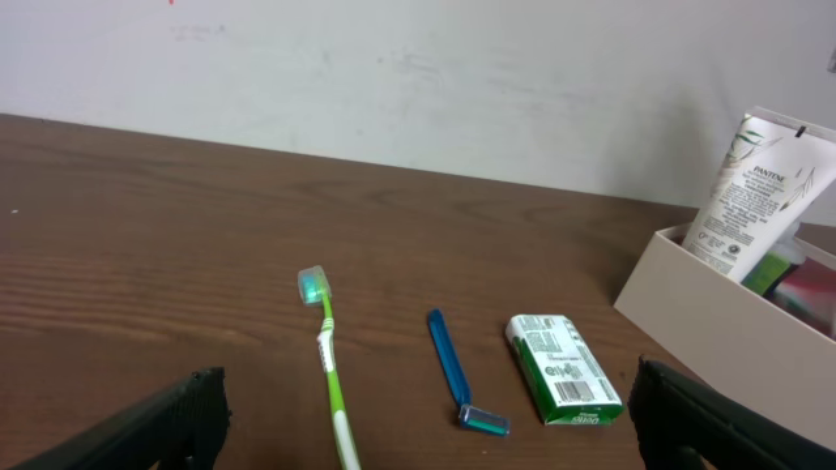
Measured along its longest side, the small carton @ [572, 392] is about 8.6 cm.
The camera sees the green toothbrush at a depth of 34.6 cm.
From where the picture was taken, the small carton @ [572, 392] is about 28.8 cm away.
The estimated depth of the tube @ [776, 175] from the camera is 30.7 cm.
